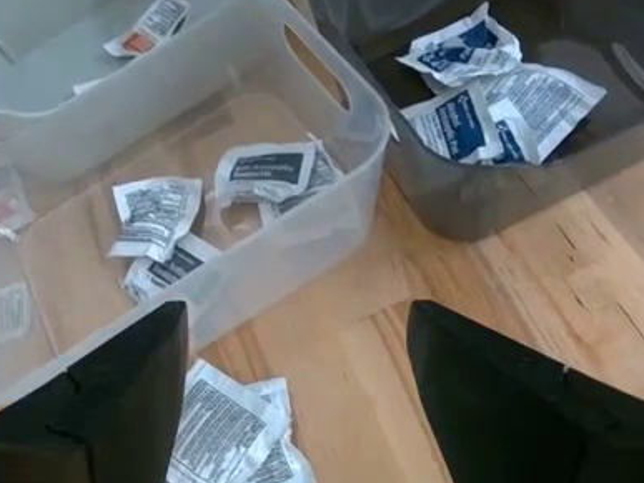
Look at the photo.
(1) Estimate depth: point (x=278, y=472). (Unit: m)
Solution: 0.227 m
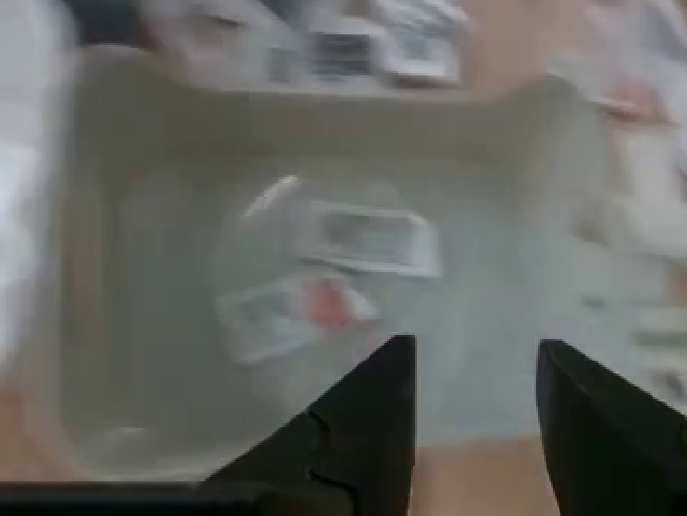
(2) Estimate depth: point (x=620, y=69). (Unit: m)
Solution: 0.327 m
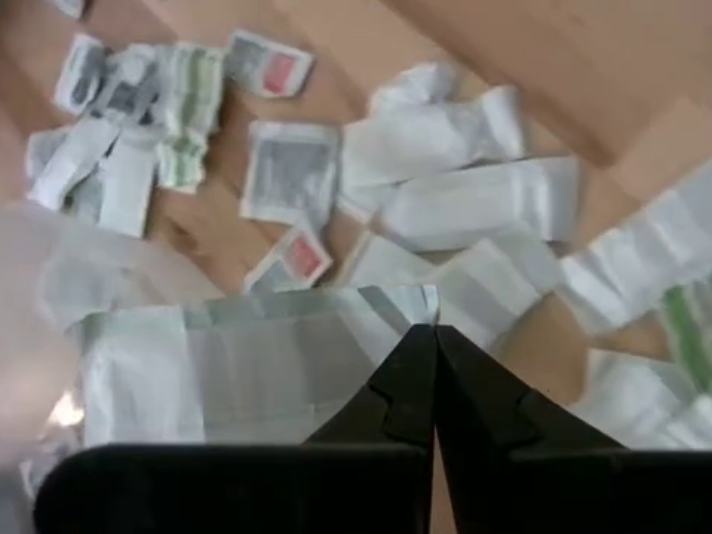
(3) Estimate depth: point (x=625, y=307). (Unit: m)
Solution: 0.177 m
